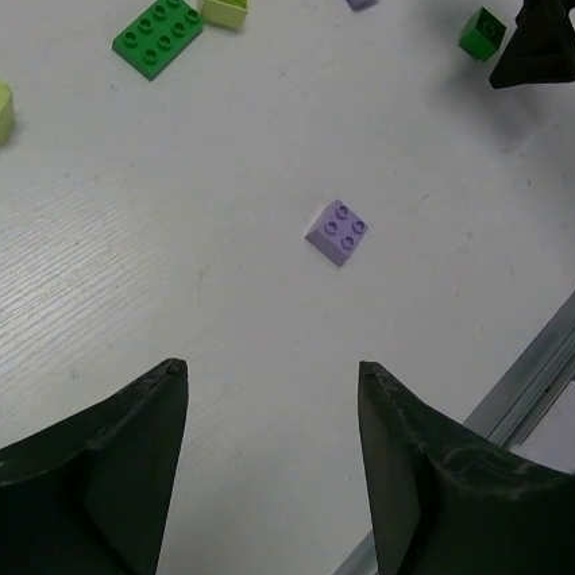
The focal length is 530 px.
Prompt: If the image were rotated 180 degrees in its own plane, which side of the lavender lego at [336, 234] would the dark green lego at [169, 24] be on, left or right?
Response: right

Prompt: If the robot pushed the lavender lego at [336, 234] sideways toward the dark green lego at [169, 24], would it push to the left or right, as seen by the camera?
Response: left

